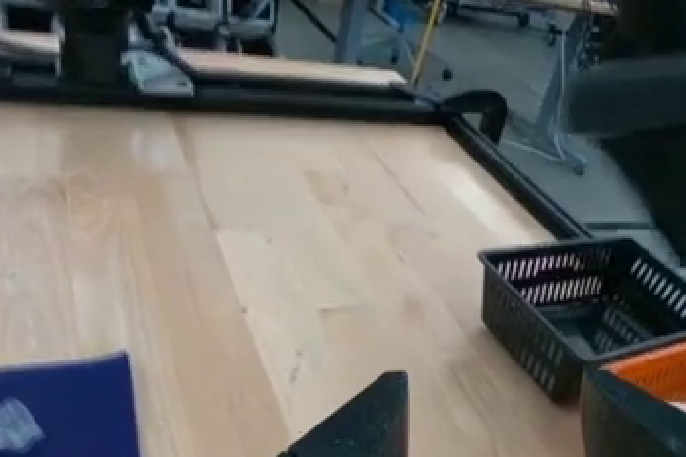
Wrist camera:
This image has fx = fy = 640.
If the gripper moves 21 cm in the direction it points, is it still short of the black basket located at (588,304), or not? Yes
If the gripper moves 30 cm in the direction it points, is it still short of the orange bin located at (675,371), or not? No
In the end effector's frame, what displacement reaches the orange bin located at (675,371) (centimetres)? 13.7 cm to the right; 12.8 cm down; 24.8 cm forward
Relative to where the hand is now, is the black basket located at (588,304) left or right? Right
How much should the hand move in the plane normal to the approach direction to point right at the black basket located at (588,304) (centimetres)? 11.3 cm to the right; 13.5 cm down
